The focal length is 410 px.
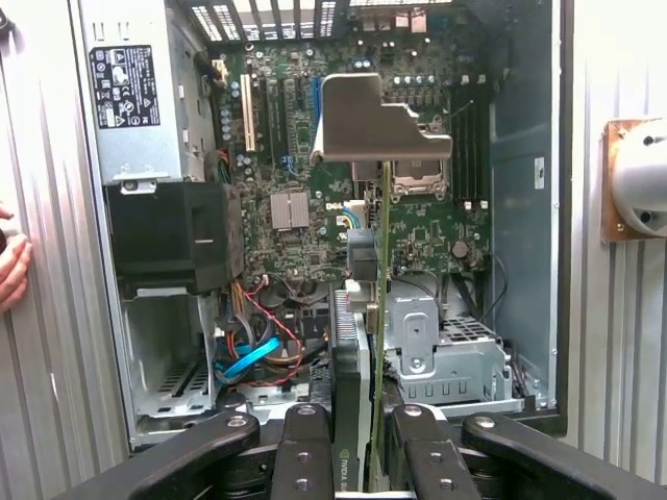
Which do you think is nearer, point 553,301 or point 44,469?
point 553,301

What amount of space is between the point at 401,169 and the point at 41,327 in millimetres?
499

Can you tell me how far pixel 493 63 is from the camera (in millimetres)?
474

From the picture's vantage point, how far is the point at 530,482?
0.290 ft

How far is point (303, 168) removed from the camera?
0.494m

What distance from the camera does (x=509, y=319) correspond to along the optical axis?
18.99 inches

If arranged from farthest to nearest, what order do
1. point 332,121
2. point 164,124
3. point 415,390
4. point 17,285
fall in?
point 17,285
point 415,390
point 164,124
point 332,121

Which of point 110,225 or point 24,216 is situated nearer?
point 110,225

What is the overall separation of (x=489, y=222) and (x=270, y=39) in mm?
342

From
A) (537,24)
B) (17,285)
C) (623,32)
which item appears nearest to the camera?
(537,24)

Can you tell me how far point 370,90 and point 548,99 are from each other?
1.093ft

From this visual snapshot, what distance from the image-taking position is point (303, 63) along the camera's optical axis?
18.84 inches

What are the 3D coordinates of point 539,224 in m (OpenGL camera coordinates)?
(0.202, 0.030, -0.400)

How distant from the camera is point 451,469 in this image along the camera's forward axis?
79mm

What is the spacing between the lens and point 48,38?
479mm

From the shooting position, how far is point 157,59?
0.334 m

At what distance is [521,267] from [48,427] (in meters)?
0.628

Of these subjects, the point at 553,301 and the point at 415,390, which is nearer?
the point at 553,301

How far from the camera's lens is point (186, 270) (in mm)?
360

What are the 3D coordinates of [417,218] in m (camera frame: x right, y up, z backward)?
(0.105, 0.045, -0.509)

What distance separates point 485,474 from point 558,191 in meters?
0.333

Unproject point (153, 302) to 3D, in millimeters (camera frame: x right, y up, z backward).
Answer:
(-191, -51, -436)

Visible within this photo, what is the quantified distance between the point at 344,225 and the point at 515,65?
25.5cm
